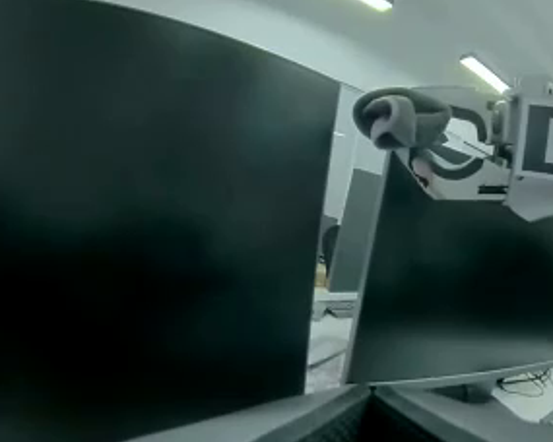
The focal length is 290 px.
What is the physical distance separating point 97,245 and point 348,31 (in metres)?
3.39

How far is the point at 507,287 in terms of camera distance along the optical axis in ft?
1.04

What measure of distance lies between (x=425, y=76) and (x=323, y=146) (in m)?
3.79

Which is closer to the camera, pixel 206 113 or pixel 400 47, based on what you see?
pixel 206 113

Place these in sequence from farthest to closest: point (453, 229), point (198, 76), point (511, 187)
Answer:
point (453, 229) > point (198, 76) > point (511, 187)

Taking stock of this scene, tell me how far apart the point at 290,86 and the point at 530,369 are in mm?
573

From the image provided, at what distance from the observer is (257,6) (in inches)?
99.41

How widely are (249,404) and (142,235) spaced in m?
0.14

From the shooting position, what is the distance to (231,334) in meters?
0.20

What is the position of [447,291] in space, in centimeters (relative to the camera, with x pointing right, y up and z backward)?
(20.7, -8.8, -31.0)

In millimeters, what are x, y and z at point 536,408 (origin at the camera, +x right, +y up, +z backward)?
(515, -398, -374)

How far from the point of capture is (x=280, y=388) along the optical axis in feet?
0.69

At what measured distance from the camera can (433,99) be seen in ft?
0.69

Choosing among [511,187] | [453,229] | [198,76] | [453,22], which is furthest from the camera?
[453,22]

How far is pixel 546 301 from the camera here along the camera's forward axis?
1.081 feet

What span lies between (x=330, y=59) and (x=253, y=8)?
35.18 inches

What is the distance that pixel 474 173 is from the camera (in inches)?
6.62

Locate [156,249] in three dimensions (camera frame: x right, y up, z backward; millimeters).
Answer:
(-73, -16, -181)

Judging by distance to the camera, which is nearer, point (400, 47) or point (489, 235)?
point (489, 235)

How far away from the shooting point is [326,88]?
22.2 centimetres

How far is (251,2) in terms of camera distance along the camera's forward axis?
2508 millimetres

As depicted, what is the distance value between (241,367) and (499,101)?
0.948ft

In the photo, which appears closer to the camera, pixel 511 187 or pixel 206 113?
pixel 511 187
